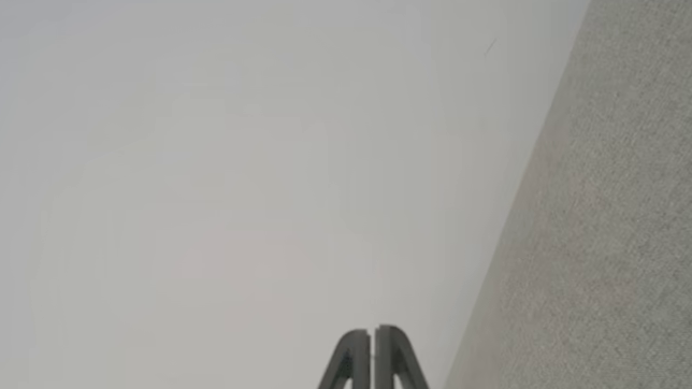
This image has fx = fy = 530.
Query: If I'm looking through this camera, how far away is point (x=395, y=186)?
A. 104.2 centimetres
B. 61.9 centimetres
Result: B.
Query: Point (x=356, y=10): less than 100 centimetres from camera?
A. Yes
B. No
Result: A.
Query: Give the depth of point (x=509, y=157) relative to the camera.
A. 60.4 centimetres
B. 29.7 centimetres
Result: A.
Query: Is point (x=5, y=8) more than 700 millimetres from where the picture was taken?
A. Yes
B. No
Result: B.
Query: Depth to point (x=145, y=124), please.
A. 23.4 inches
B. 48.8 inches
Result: A.
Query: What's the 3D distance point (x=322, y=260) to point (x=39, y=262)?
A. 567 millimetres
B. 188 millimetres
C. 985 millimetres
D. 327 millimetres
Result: D.
